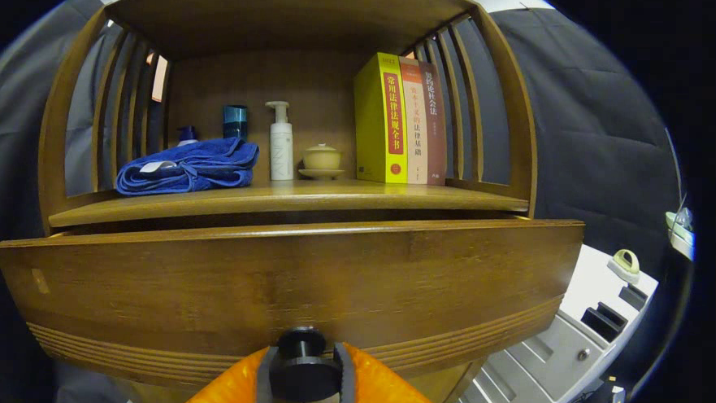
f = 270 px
In the real scene, the folded blue towel at (189, 167) and the white pump bottle at (281, 142) are separated by twenty-six centimetres, point to point.
The picture puts the white pump bottle at (281, 142) at a depth of fifty-one centimetres.
From where the picture was taken, the small beige lidded cup at (322, 159) is about fifty centimetres away.
Along the optical axis, the small blue-capped container at (188, 135) is offset behind the surface at (203, 338) by thirty-four centimetres.
Between the dark blue jar at (235, 121) and the folded blue towel at (189, 167), the one that comes first in depth is the folded blue towel.
The vector from the dark blue jar at (235, 121) to the small blue-capped container at (188, 135) has a length of eleven centimetres.
The camera is separated from the surface at (316, 51) by fifty-six centimetres.
